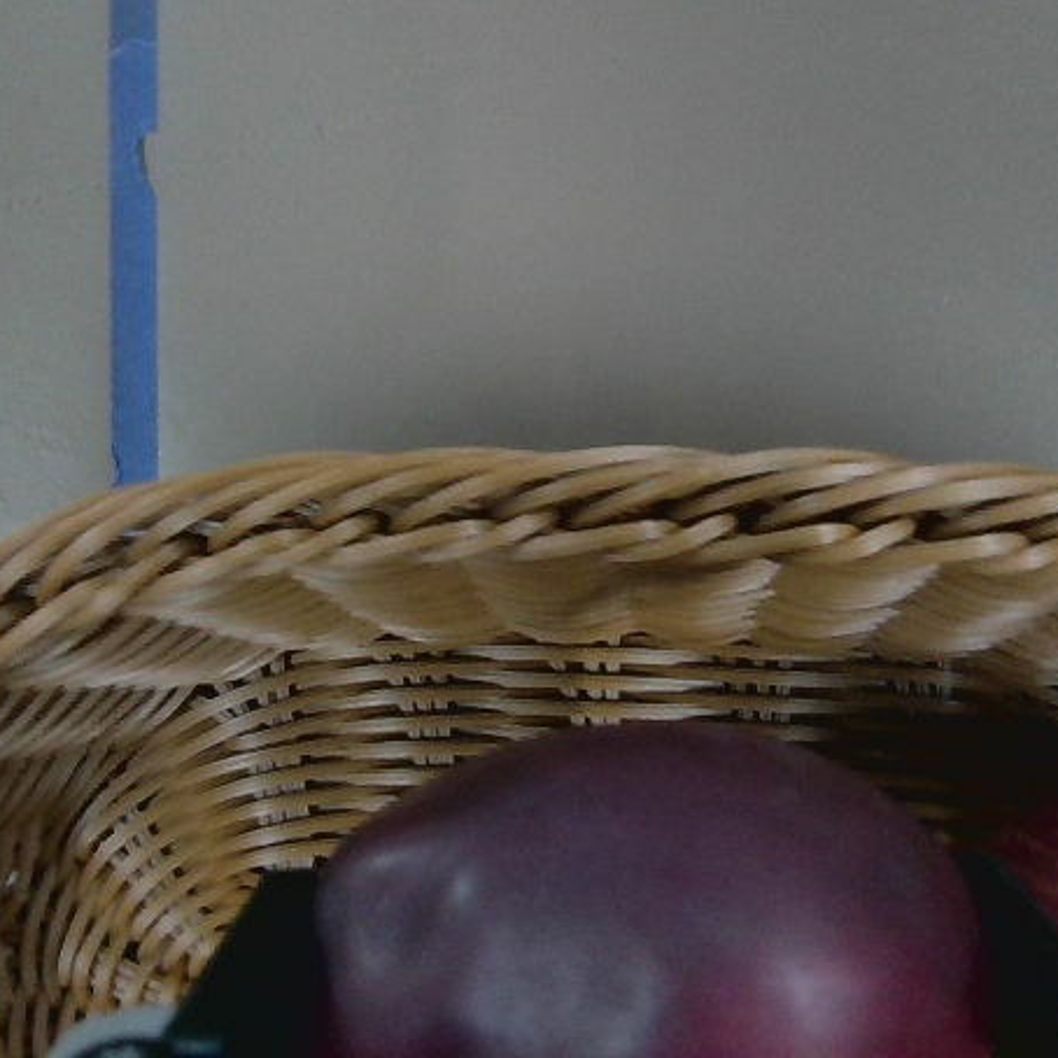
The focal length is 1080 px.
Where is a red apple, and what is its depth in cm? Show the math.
Position in the image: (635, 889)
Edges: (322, 890), (965, 890)
Size in the image = 965 - 322 = 643 px
Actual size: about 8.2 cm
Depth = focal length * actual size / size in the image = 1080 * 8.2 / 643 = 13.8 cm
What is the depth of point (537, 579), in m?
0.17
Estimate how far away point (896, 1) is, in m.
0.22
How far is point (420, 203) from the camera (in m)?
0.22
